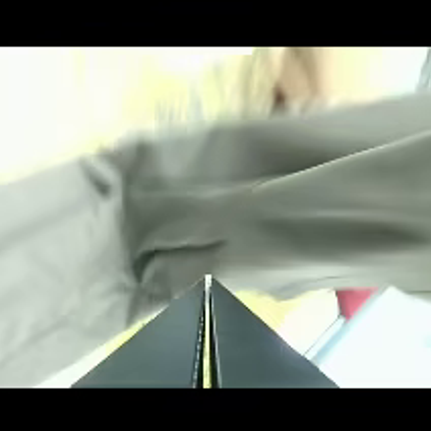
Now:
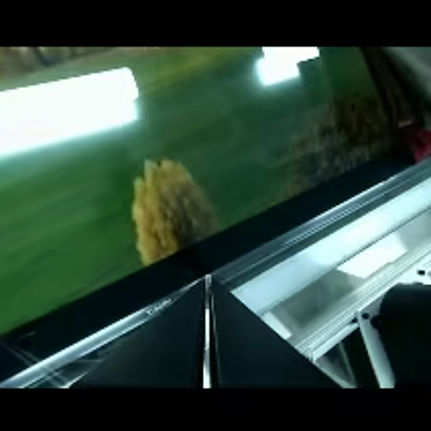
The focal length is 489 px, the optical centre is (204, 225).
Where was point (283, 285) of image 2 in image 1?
out of view
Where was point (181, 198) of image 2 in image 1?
out of view
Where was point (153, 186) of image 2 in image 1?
out of view
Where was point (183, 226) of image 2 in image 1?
out of view
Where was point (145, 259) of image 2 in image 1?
out of view
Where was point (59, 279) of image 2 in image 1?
out of view
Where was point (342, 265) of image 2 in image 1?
out of view
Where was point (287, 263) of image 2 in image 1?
out of view
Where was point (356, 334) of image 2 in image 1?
out of view
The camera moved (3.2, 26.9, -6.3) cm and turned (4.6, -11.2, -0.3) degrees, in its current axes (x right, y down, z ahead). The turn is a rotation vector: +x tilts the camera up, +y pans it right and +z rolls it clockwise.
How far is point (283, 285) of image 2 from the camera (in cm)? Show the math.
Match in image 1: out of view, so can't triangulate
Estimated depth ≈ 54.2 cm
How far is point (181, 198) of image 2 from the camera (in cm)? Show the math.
Match in image 1: out of view, so can't triangulate
Estimated depth ≈ 48.7 cm
